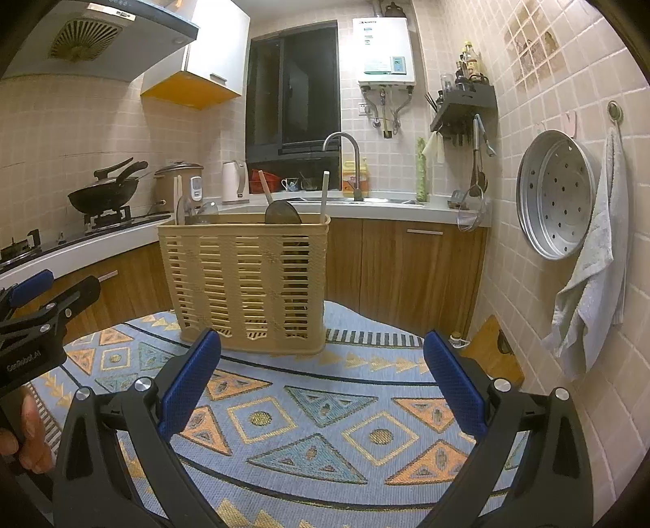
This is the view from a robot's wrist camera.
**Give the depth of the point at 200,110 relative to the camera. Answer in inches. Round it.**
51in

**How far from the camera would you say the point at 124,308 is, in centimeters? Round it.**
51cm

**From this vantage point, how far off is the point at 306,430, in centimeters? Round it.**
17cm

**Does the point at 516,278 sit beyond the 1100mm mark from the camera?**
no

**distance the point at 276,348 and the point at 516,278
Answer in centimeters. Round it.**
70cm

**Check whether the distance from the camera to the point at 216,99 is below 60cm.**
no

